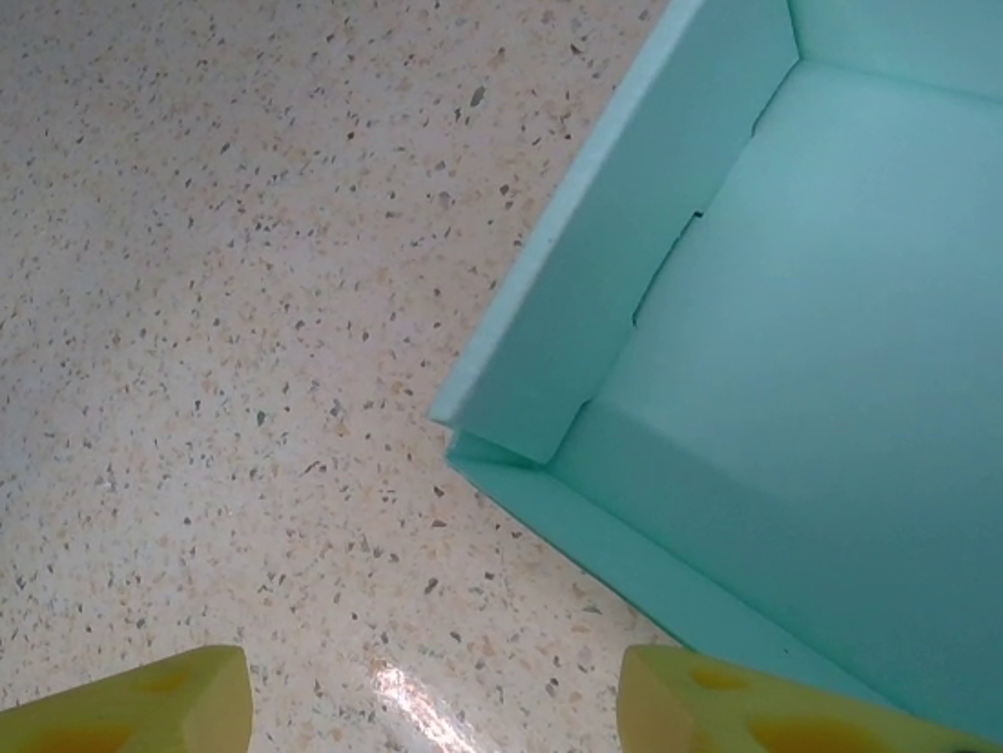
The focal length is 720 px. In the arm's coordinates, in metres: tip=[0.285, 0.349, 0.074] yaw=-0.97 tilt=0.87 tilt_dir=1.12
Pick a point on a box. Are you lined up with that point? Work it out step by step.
Box: at (724, 381)
Going straight down, the gripper lands at: (587, 652)
Gap right in the picture ≈ 0.032 m
Gap up in the picture ≈ 0.052 m
Picture right, in the arm's axes = (cos(yaw), sin(yaw)) = (cos(-0.97), sin(-0.97)) = (0.565, -0.825)
Picture up, in the arm's axes = (-sin(yaw), cos(yaw)) = (0.825, 0.565)
Move = gap right × picture right + gap up × picture up = 0.032 × (0.565, -0.825) + 0.052 × (0.825, 0.565) = (0.061, 0.003) m
Goal = tip + move = (0.285, 0.349) + (0.061, 0.003) = (0.346, 0.352) m
Distance to move = √(0.061² + 0.003²) = 0.061 m
Lined up (within 0.02 m)? 0.061 ≥ 0.02, so no
